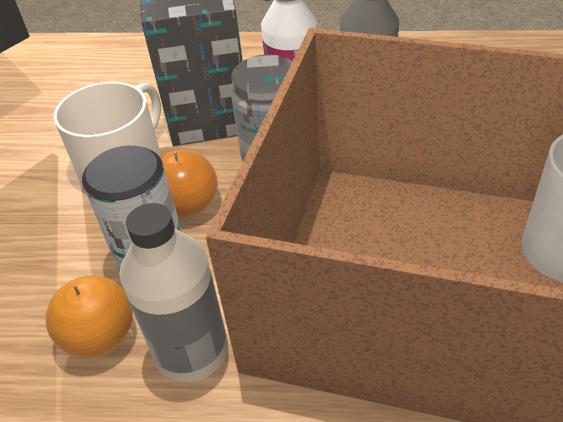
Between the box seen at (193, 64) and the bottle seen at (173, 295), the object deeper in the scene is the box.
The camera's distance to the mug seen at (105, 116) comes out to 70 centimeters.
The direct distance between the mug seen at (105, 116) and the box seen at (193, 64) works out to 12 centimeters.
